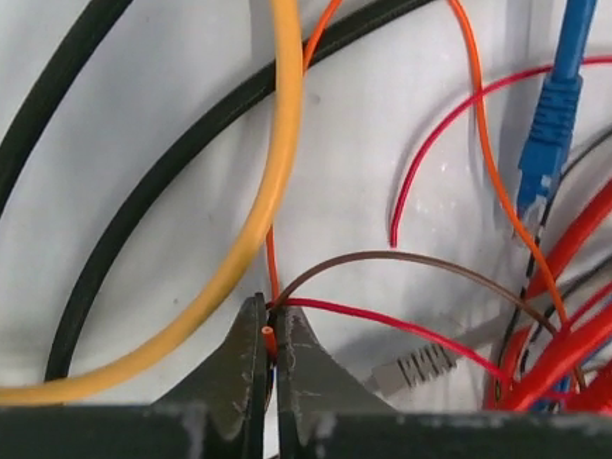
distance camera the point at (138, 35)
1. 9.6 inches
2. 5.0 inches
2.
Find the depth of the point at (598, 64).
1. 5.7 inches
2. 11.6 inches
1.
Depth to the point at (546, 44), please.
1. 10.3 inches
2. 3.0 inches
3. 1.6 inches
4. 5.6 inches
4.
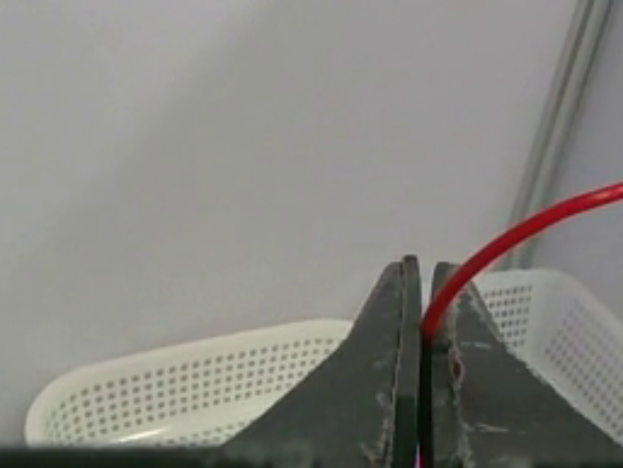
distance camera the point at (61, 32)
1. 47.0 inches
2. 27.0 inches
2.
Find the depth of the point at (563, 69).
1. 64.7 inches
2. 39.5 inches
2.
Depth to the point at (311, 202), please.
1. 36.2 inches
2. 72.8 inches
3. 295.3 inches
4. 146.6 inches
1.
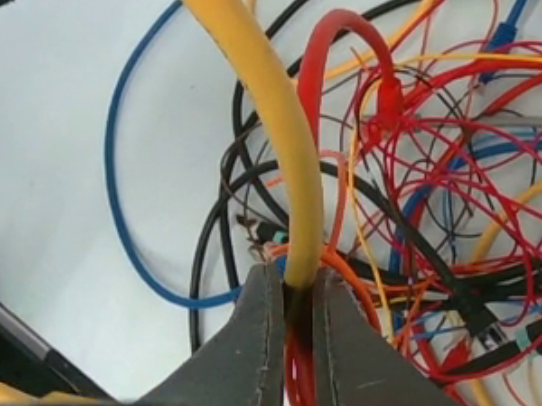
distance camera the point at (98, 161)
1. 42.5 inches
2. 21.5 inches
2.
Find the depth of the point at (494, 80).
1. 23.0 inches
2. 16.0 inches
2.
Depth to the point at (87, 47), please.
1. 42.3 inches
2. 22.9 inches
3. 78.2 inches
2.
